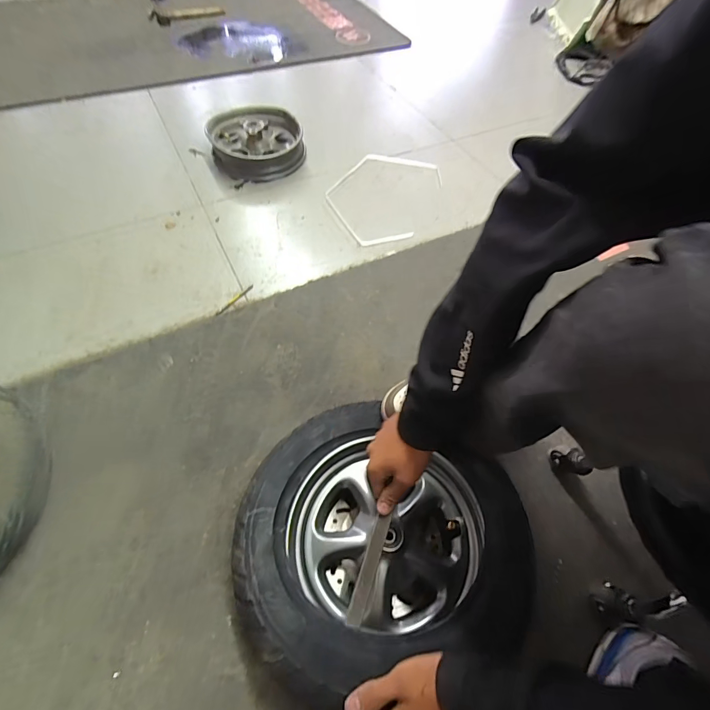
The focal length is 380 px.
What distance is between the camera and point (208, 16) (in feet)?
6.341

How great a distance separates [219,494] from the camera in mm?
614

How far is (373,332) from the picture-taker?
31.26 inches

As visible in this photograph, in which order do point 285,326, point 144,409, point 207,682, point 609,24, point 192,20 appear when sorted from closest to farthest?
point 207,682
point 144,409
point 285,326
point 609,24
point 192,20

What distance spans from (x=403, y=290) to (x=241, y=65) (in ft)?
4.635

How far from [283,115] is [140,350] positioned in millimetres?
881

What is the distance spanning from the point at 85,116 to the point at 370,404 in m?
1.430

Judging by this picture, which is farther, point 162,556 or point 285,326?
point 285,326

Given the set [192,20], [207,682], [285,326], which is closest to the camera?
[207,682]

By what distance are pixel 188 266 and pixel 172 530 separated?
575 millimetres

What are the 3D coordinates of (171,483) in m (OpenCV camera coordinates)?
(-0.290, 0.203, 0.622)

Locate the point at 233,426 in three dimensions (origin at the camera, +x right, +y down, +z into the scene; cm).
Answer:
(-21.1, 12.4, 67.7)

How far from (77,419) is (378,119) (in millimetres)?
1398

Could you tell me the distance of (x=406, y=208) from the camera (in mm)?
1021

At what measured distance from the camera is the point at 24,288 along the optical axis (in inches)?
33.09

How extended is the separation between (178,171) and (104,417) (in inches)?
30.73

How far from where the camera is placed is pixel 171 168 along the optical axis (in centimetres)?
112.2

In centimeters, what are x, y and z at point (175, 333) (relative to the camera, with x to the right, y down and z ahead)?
(-36.3, -4.5, 78.4)

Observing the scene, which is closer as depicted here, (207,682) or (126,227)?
(207,682)

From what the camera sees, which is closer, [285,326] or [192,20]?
[285,326]

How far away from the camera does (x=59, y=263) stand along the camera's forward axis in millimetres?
886

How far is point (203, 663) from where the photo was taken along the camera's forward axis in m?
0.504

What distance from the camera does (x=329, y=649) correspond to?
41.1 centimetres
